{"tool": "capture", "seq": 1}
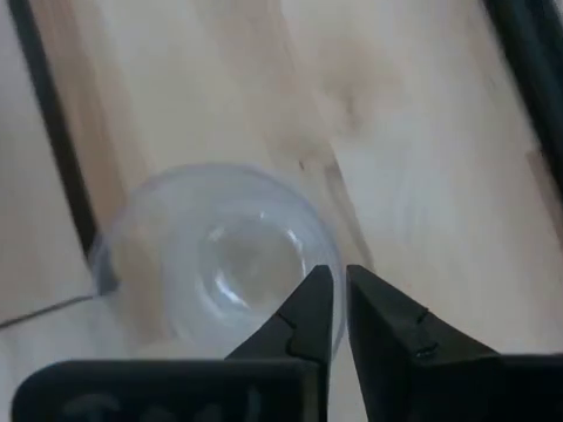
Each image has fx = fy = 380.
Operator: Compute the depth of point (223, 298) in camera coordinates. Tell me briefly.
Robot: Somewhere near 17.0 cm.
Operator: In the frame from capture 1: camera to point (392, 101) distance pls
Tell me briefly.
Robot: Its depth is about 18.6 cm.
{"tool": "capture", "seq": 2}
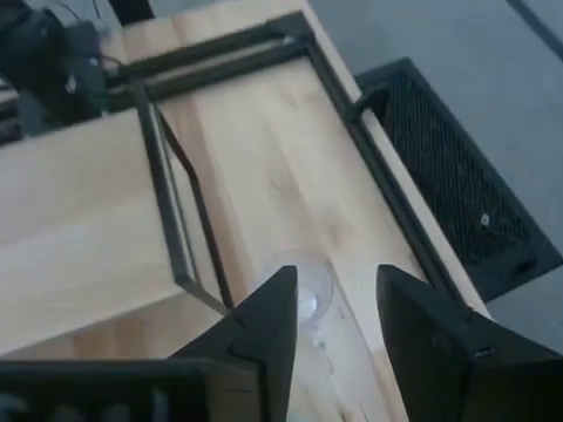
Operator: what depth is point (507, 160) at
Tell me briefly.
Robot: I'd say 144.1 cm.
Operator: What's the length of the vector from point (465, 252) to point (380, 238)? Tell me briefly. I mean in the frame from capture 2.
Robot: Approximately 34.6 cm.
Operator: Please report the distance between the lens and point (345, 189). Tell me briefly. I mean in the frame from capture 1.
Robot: Estimated at 18.7 cm.
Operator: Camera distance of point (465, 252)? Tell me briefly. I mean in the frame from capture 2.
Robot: The camera is 71.2 cm from point (465, 252).
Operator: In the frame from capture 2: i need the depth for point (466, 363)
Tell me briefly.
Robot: Estimated at 6.0 cm.
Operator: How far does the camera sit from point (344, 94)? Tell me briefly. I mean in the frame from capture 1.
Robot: Close to 18.9 cm.
